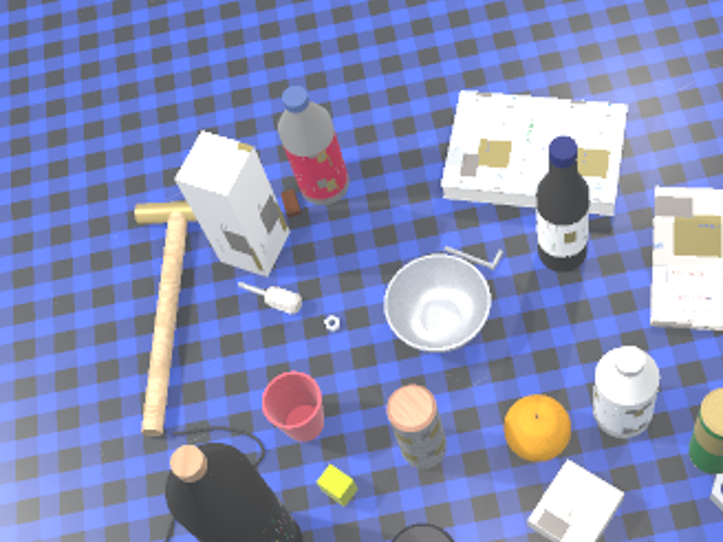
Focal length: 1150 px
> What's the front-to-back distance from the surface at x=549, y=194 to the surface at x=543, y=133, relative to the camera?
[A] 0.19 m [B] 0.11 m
A
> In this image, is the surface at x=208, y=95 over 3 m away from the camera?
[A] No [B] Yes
A
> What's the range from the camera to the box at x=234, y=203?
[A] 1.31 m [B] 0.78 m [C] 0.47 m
A
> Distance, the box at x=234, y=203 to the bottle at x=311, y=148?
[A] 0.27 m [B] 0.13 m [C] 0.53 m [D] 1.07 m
B
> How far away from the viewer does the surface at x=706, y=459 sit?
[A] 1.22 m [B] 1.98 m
A
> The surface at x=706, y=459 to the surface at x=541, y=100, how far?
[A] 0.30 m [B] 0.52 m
B
